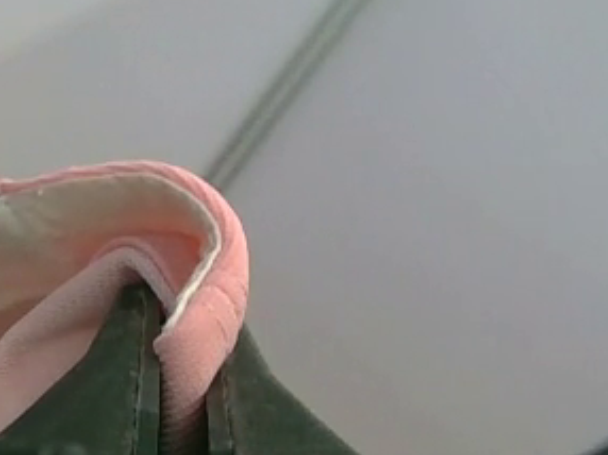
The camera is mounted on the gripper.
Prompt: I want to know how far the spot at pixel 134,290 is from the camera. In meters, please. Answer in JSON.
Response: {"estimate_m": 0.133}

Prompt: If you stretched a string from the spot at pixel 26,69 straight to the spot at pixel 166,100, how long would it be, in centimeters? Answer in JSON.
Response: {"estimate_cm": 21.3}

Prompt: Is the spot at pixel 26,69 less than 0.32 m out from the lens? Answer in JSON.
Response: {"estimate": false}

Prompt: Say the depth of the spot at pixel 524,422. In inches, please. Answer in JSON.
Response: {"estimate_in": 34.9}

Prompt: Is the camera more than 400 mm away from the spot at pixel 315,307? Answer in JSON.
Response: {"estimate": true}

